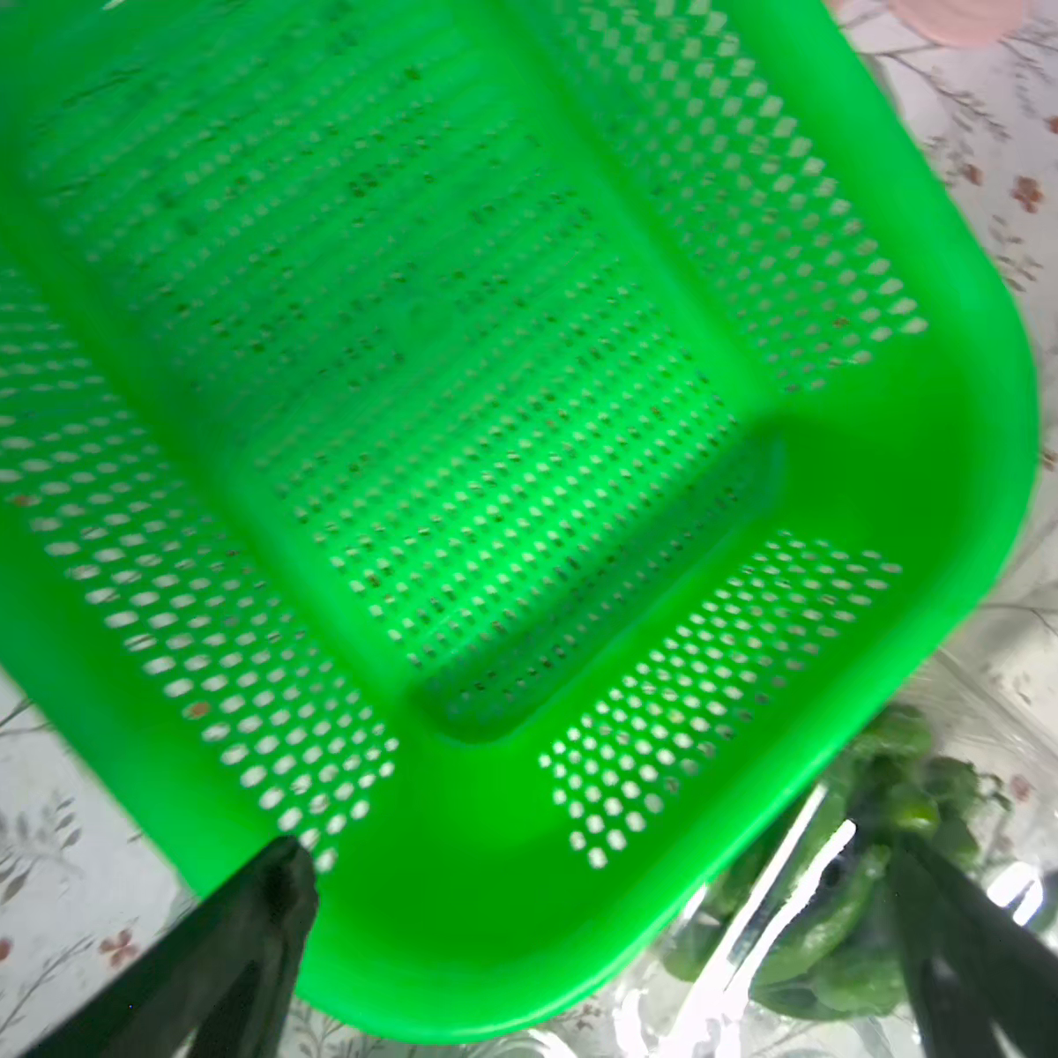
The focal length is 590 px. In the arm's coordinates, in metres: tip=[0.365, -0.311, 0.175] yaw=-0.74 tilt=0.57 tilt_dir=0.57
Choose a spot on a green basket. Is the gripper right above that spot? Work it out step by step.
Green basket: pixel (419, 383)
Where the gripper would land: (530, 685)
Gap right in the image ≈ -0.046 m
Gap up in the image ≈ 0.117 m
Image right, in the arm's axes = (cos(yaw), sin(yaw)) = (cos(-0.74), sin(-0.74)) = (0.738, -0.674)
Image up, in the arm's axes = (-sin(yaw), cos(yaw)) = (0.674, 0.738)
Move = gap right × image right + gap up × image up = -0.046 × (0.738, -0.674) + 0.117 × (0.674, 0.738) = (0.045, 0.117) m
New position = tip + move = (0.365, -0.311) + (0.045, 0.117) = (0.410, -0.194) m
Length of the move = √(0.045² + 0.117²) = 0.125 m
Lined up (within 0.02 m)? 0.125 ≥ 0.02, so no
